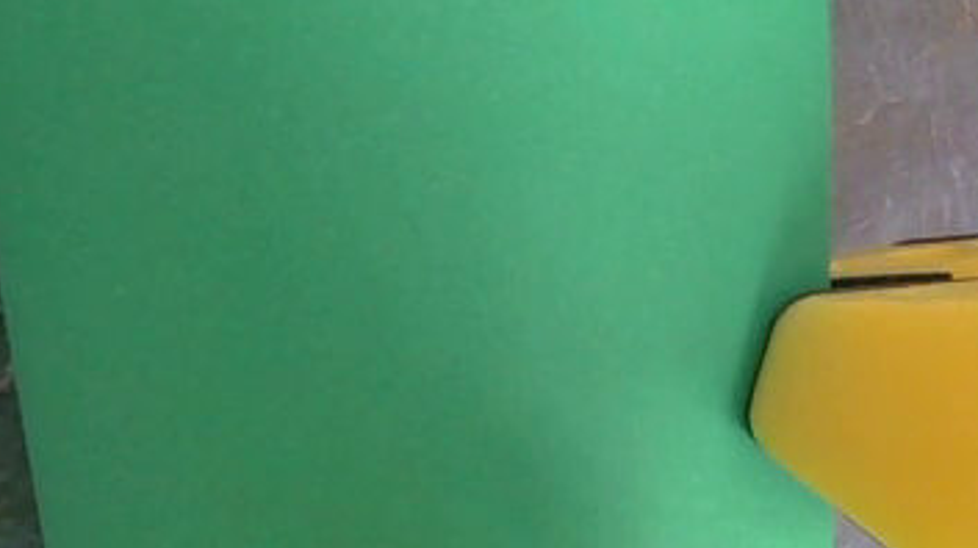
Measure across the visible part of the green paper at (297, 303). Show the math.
Actual span ≈ 6.6 cm
Endpoints: (8, 305), (781, 302)
Span in pixels = √((781 − 8)² + (305 − 302)²) = 773 px
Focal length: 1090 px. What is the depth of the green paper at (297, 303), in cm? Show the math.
Distance from the camera = focal length × actual span / span in pixels = 1090 × 6.6 / 773 = 9.3 cm
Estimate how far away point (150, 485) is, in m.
0.086
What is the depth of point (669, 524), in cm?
10.5
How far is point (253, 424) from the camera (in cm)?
8.8
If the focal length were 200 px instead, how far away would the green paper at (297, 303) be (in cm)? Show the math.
Distance from the camera = focal length × actual span / span in pixels = 200 × 6.6 / 773 = 1.7 cm
